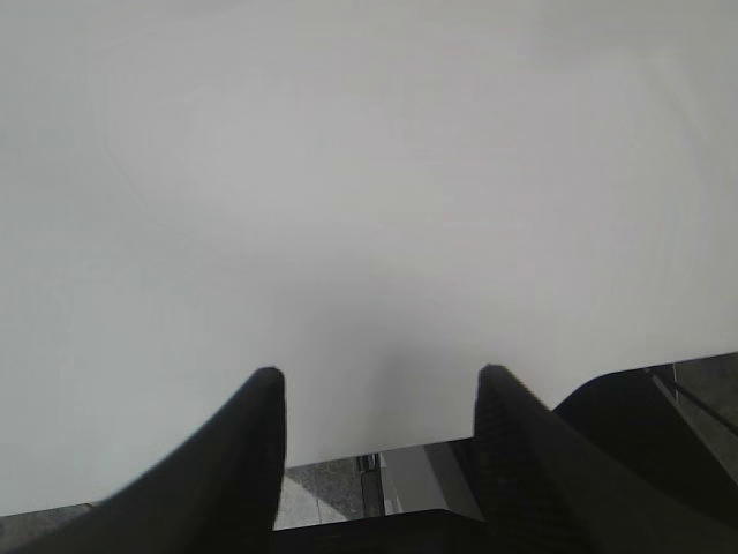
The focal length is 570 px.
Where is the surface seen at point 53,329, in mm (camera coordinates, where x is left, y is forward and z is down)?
(181, 327, 40)

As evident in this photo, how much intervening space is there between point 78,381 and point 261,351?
4.11 inches

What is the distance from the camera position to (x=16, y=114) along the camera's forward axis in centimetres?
32.5

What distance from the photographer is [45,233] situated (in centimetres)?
32.7

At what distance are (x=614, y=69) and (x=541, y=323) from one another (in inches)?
6.14

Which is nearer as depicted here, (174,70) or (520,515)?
(520,515)

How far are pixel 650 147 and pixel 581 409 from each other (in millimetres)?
162

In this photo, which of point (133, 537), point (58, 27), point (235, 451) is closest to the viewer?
point (133, 537)

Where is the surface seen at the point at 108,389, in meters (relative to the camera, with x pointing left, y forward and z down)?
(0.150, 0.329, 0.075)

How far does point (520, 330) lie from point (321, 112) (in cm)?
17.5

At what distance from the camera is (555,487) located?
7.5 centimetres

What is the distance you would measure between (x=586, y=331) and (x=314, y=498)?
1358mm

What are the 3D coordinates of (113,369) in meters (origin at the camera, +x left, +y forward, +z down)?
(0.147, 0.329, 0.064)

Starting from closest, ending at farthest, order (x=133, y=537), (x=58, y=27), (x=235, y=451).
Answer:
(x=133, y=537) < (x=235, y=451) < (x=58, y=27)

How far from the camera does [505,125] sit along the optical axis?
33.7 centimetres

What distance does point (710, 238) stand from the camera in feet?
1.124

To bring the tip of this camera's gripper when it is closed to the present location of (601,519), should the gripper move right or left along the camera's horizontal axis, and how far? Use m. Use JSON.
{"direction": "right", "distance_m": 0.025}

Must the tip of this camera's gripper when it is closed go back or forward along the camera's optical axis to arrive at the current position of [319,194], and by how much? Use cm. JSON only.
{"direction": "forward", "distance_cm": 21.3}

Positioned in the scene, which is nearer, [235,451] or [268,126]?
[235,451]

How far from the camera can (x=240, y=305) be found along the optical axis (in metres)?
0.331

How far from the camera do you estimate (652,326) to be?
34.3 centimetres

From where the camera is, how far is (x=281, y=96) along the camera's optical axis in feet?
1.086

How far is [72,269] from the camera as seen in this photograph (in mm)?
328

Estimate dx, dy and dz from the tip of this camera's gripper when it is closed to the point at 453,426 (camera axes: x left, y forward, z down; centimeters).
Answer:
(-4.7, 21.6, 6.7)

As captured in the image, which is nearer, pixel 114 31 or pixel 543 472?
pixel 543 472

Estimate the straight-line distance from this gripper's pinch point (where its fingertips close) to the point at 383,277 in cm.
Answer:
21.6

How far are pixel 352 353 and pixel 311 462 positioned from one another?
0.066 m
